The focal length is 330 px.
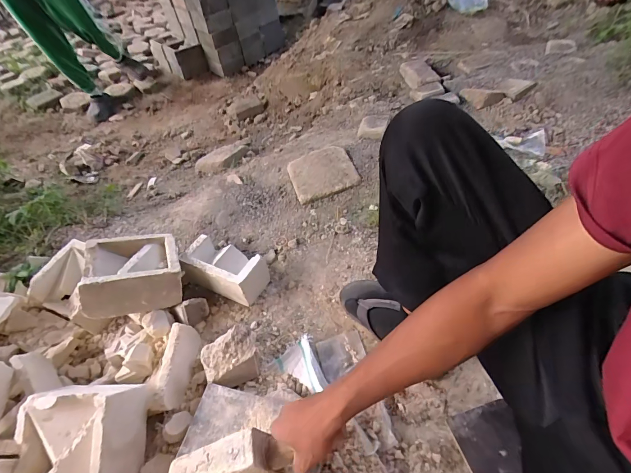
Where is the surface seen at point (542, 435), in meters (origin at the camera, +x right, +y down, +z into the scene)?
(0.252, 0.221, 0.368)

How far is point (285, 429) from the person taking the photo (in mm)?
451

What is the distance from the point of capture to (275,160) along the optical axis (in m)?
1.25

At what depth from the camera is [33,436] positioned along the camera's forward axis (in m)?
0.60

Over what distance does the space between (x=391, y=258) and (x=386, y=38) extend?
5.583 ft

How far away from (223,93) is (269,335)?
1.90m

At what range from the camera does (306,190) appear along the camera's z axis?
1.02 m

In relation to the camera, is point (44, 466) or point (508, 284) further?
point (44, 466)

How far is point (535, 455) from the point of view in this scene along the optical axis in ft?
1.24

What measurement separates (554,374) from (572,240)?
16.9cm

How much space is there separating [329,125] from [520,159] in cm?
72.6

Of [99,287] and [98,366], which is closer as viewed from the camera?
[99,287]

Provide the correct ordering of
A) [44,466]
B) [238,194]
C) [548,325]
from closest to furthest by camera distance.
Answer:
[548,325] < [44,466] < [238,194]

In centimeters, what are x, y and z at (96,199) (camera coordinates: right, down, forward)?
(-82.0, -13.9, 124.1)

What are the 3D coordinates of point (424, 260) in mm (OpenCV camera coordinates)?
(157, 35, 477)

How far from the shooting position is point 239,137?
181.6 centimetres

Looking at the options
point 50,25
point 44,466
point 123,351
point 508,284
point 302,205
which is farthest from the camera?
point 50,25

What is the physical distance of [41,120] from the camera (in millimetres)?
2020

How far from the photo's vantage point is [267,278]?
86.6cm

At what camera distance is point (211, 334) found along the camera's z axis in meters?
0.81

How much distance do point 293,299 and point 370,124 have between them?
71.9 centimetres

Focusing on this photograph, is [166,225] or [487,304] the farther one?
[166,225]

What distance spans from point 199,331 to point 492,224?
68.6 cm
